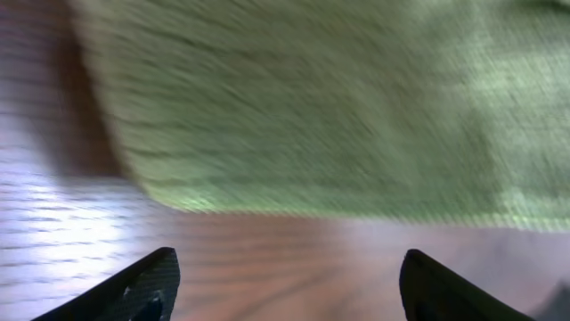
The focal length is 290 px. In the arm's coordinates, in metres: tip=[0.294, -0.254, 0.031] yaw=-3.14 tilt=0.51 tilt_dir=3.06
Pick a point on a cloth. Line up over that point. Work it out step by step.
Cloth: pixel (223, 85)
Where the gripper would land: (241, 201)
Offset right in the image ≈ -0.004 m
Offset up in the image ≈ 0.051 m
Image right, in the arm's axes = (cos(yaw), sin(yaw)) = (cos(-3.14), sin(-3.14)) = (-1.000, -0.002)
Image up, in the arm's axes = (-sin(yaw), cos(yaw)) = (0.002, -1.000)
Move = offset right * image right + offset up * image up = -0.004 * (-1.000, -0.002) + 0.051 * (0.002, -1.000) = (0.004, -0.051) m
New position = tip + move = (0.294, -0.254) + (0.004, -0.051) = (0.298, -0.305) m
Length of the move = sqrt(0.004^2 + (-0.051)^2) = 0.051 m
Lined up already (within 0.02 m)? 0.051 >= 0.02, so no
